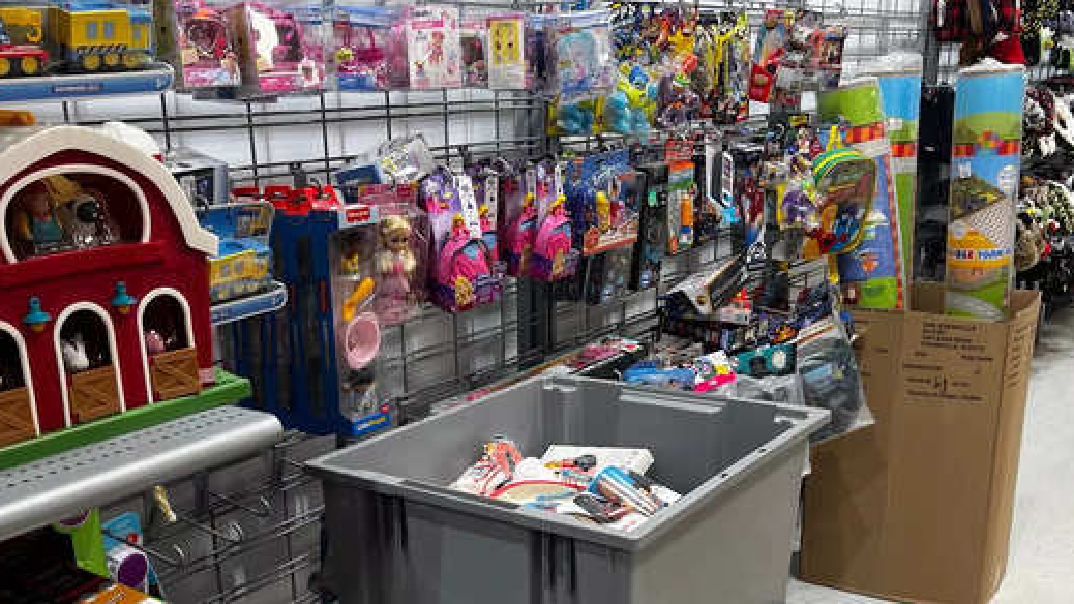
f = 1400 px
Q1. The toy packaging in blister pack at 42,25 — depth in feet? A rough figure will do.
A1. 4

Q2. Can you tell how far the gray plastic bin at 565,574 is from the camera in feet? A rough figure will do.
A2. 5

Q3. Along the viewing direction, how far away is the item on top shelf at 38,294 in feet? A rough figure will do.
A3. 4

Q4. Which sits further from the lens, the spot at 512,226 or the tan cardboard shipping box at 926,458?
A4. tan cardboard shipping box at 926,458

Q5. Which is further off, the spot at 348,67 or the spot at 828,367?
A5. spot at 828,367

